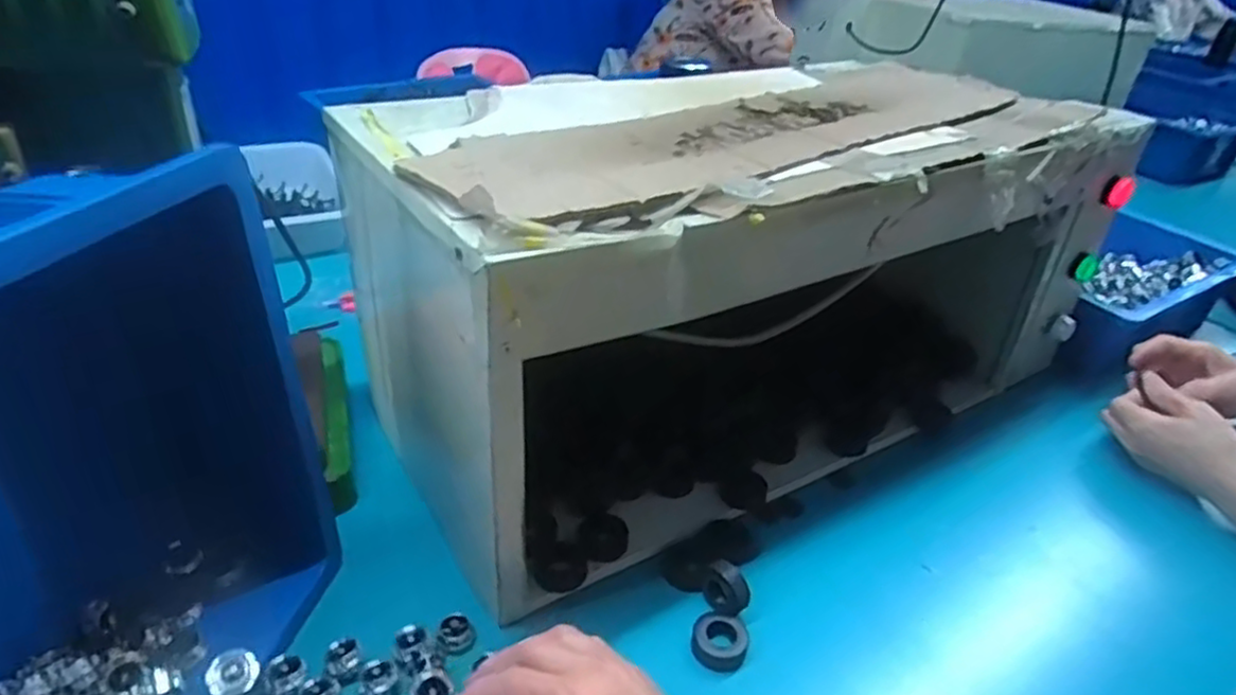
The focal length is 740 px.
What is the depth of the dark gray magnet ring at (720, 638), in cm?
48.8
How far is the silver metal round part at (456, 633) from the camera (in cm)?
47.9
